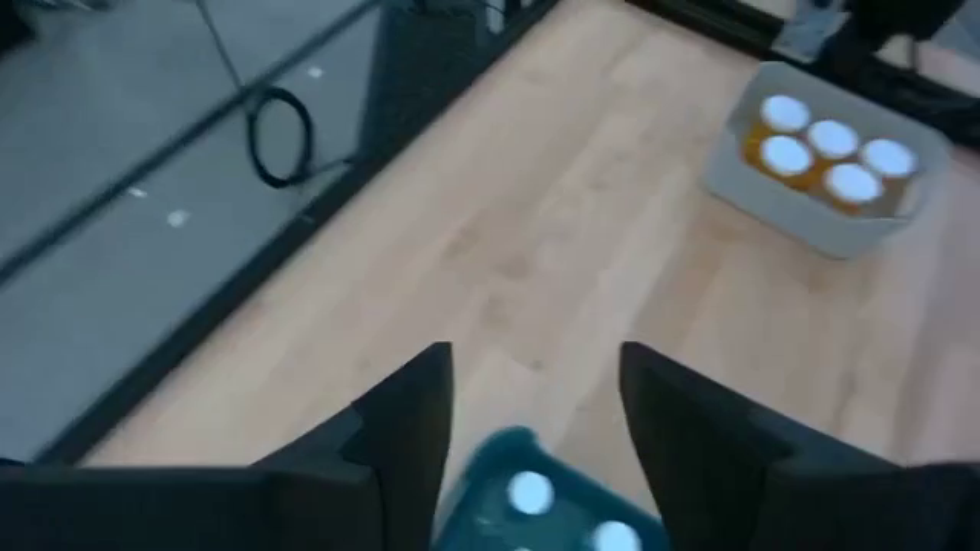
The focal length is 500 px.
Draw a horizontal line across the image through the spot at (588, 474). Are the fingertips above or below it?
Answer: above
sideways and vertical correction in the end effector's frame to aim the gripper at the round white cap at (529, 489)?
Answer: right by 0.013 metres / down by 0.188 metres
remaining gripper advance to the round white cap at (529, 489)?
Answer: 0.165 metres
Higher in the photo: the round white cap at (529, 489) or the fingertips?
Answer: the fingertips
